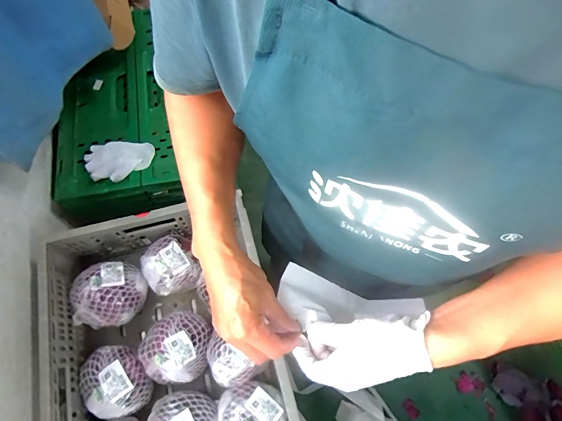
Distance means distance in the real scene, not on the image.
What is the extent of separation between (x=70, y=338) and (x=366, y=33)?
0.721m

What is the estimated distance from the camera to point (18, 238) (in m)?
0.661

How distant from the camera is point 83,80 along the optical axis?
902mm

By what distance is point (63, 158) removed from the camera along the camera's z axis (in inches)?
32.74

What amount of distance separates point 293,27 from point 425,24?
70mm

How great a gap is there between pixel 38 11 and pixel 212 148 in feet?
1.807

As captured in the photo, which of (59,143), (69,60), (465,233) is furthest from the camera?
(59,143)

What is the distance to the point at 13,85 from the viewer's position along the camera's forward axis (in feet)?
1.986

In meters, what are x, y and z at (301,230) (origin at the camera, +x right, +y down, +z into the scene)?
(0.033, 0.032, 0.538)

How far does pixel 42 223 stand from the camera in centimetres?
74.6

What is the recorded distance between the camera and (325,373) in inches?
14.79

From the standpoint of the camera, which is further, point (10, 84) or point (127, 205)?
point (127, 205)

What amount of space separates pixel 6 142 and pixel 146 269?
13.79 inches

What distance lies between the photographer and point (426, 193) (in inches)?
9.40

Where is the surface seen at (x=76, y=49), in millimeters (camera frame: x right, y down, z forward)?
(-457, -360, 737)

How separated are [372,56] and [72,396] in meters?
0.721

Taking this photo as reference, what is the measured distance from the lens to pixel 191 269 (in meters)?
0.677

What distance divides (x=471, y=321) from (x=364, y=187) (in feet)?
0.622

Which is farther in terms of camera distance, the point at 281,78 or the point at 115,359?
the point at 115,359

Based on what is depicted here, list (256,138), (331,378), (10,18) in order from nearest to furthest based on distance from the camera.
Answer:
(256,138), (331,378), (10,18)

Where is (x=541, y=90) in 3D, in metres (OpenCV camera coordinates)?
(0.116, -0.054, 0.153)

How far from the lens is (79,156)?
2.718 ft

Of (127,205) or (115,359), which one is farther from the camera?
(127,205)
